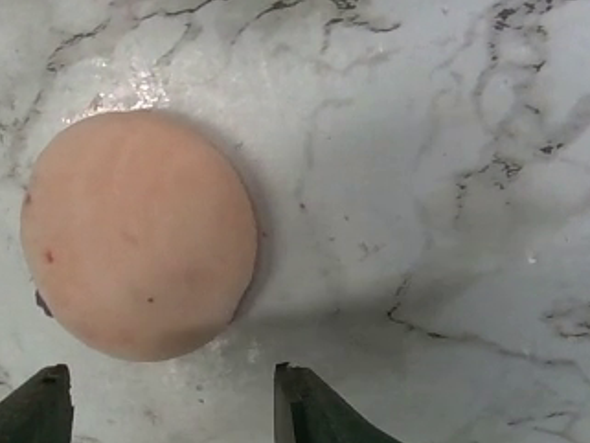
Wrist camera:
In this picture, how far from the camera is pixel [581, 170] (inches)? 5.7 inches.
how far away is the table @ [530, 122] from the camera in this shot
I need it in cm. 14.7 centimeters.
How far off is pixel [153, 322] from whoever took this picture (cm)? 16.2 centimeters.
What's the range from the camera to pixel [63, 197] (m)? 0.162 meters.
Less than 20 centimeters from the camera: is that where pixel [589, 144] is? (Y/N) Y.
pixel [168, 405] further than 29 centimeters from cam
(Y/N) N.
